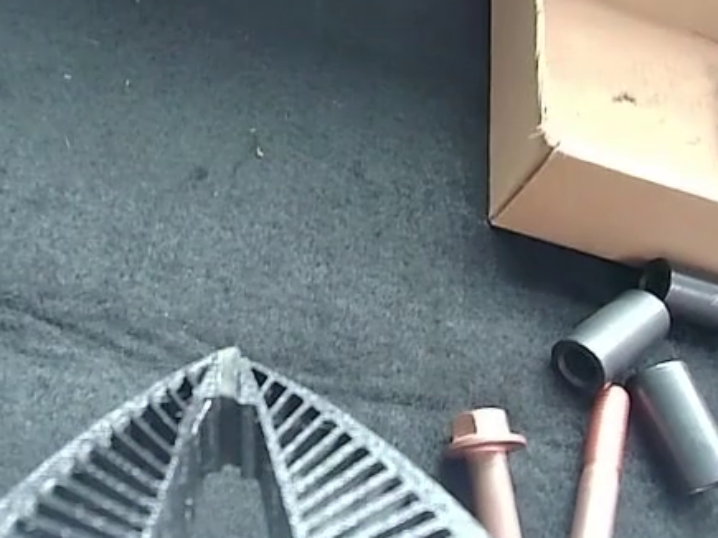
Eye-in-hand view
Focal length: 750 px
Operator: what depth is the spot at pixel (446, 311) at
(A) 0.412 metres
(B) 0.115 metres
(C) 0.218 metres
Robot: (C)
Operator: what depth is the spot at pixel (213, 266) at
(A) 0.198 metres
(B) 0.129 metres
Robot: (A)
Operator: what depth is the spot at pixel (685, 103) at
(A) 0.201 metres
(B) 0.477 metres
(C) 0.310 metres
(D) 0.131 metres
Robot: (C)
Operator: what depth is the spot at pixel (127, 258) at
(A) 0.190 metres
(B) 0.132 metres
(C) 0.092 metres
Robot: (A)
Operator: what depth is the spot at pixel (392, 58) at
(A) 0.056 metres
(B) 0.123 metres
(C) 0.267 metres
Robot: (C)
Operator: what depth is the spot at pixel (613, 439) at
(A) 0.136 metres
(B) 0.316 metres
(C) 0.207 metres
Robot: (C)
